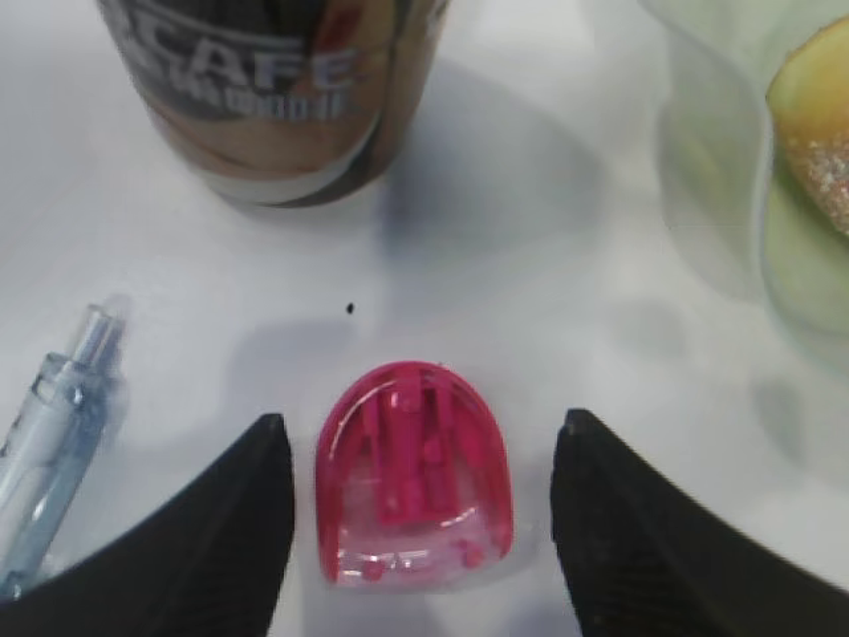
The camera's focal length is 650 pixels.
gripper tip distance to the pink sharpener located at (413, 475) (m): 0.010
